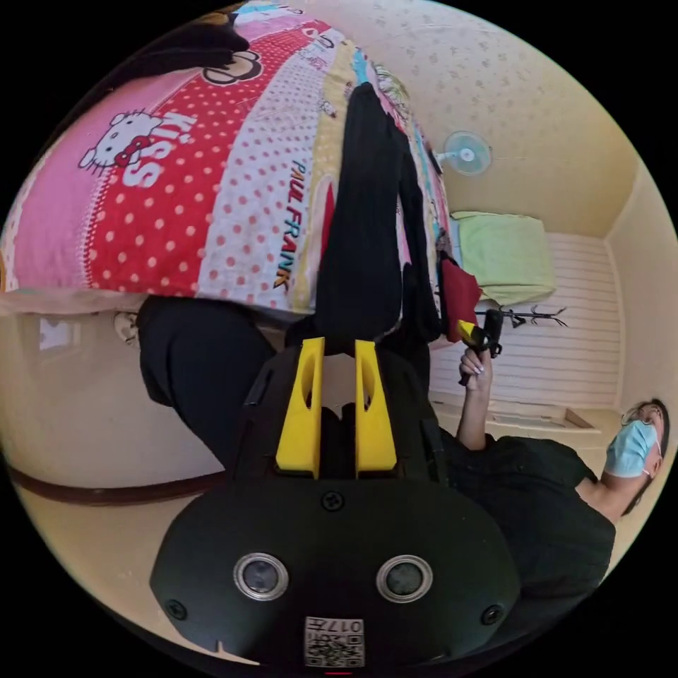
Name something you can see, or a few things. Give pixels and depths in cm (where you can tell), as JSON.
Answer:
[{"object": "bright patterned sheet", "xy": [176, 212]}, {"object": "coat stand", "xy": [530, 316]}, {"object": "black pants", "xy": [360, 212]}, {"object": "wall fan", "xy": [466, 152]}, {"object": "green cloth", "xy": [505, 254], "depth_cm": 178.6}]

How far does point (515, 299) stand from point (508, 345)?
63.1cm

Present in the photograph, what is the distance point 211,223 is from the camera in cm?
15.3

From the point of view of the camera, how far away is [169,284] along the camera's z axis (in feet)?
0.484

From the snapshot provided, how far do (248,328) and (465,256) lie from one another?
8.828 feet

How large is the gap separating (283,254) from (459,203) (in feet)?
9.256

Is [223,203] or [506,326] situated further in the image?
[506,326]

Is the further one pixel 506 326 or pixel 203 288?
pixel 506 326

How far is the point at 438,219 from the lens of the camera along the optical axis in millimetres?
1035

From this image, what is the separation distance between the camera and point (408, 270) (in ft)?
1.806

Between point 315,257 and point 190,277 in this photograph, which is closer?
point 190,277

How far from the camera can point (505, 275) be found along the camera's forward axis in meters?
1.825

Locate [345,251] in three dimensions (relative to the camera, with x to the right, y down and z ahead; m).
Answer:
(0.004, -0.161, 0.311)

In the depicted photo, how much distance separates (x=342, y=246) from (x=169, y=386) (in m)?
0.316

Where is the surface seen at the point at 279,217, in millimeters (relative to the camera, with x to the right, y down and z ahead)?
(-80, -164, 214)

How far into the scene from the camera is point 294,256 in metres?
0.248

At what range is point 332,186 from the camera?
284 millimetres

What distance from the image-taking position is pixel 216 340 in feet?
0.639
